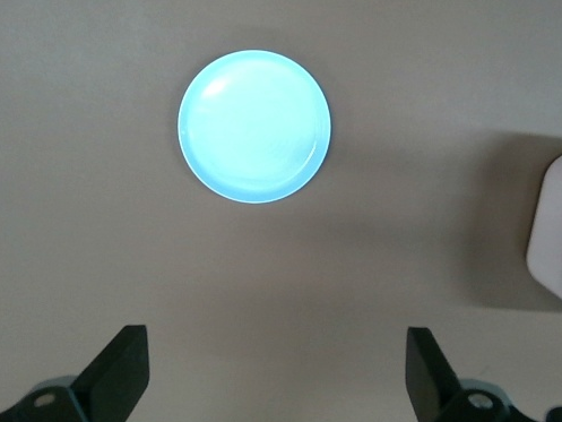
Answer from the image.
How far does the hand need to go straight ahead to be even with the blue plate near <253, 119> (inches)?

15.5 in

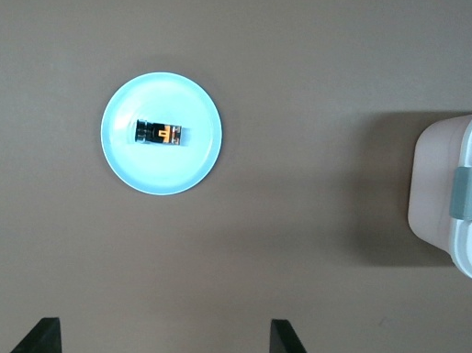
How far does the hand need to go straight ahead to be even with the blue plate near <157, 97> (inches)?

15.8 in

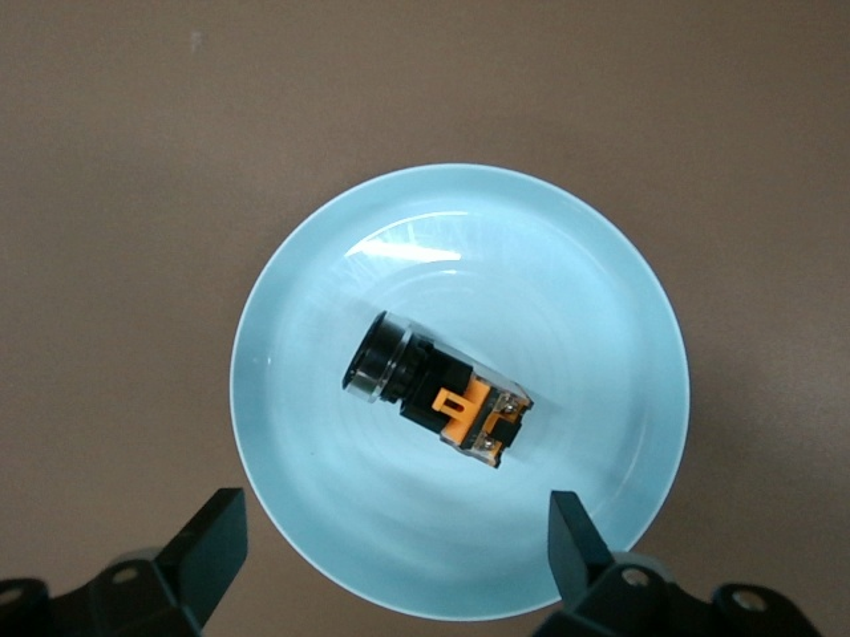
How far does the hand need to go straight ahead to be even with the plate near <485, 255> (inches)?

2.4 in

